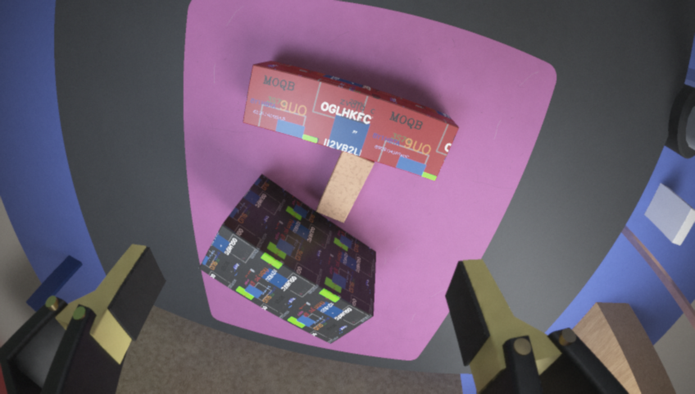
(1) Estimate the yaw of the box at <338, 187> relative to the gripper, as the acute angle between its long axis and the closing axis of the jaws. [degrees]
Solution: 69 degrees
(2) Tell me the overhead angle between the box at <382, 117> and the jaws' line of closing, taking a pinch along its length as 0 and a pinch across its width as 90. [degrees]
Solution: 14 degrees
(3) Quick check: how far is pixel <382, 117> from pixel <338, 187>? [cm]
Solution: 7.9 cm
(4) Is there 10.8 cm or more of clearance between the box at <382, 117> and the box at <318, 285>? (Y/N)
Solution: N
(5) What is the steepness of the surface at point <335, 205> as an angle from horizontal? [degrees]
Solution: 0 degrees
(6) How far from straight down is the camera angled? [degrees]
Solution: 30 degrees
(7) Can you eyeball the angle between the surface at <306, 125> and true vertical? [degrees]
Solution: 90 degrees
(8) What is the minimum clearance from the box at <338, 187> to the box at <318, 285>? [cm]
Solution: 1.1 cm
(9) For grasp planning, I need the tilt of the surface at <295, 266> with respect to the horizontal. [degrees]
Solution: 89 degrees
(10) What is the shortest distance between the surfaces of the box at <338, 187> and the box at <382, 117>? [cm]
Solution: 0.6 cm
